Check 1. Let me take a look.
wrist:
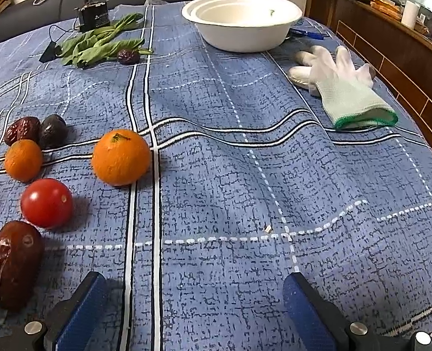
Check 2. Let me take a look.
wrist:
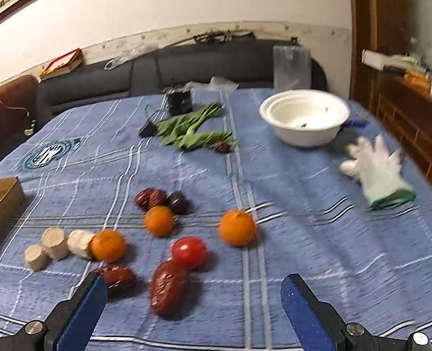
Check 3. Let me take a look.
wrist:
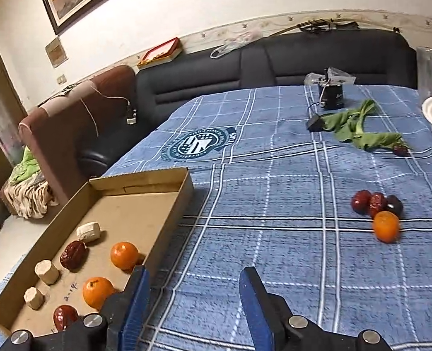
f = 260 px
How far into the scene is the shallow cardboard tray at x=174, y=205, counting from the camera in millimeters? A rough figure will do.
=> 296 millimeters.
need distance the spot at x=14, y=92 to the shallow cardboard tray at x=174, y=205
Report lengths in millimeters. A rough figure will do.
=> 3641 millimeters.
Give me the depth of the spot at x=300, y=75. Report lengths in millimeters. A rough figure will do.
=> 1218 millimeters.
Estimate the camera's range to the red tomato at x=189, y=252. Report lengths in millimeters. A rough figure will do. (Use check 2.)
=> 205 millimeters.
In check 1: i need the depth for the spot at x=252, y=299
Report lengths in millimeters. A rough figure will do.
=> 107 millimeters.
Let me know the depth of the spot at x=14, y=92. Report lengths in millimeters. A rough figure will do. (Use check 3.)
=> 2513 millimeters.
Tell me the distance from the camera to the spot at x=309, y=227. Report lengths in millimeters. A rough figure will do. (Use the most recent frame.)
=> 262 millimeters.
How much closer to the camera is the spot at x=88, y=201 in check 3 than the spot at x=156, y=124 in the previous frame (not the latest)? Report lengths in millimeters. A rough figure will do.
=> 74 millimeters.
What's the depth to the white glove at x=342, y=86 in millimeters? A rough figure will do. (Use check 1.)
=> 209 millimeters.
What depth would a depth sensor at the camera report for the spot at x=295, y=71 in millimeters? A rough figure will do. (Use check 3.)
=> 1220 millimeters.
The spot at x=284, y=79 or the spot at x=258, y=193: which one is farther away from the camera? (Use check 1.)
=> The spot at x=284, y=79.
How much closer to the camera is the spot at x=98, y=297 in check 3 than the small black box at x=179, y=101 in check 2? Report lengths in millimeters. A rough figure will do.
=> 333 millimeters.
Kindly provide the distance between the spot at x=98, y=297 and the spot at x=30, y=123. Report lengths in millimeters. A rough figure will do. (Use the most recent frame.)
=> 1430 millimeters.
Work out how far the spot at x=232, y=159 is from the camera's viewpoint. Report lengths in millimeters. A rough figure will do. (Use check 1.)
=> 155 millimeters.
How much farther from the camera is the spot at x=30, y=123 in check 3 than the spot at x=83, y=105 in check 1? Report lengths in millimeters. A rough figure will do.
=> 973 millimeters.
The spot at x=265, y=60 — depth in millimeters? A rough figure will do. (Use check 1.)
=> 265 millimeters.
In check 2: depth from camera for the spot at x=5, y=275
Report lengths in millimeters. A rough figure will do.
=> 200 millimeters.
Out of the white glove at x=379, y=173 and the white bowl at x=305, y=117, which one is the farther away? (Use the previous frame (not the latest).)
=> The white bowl.
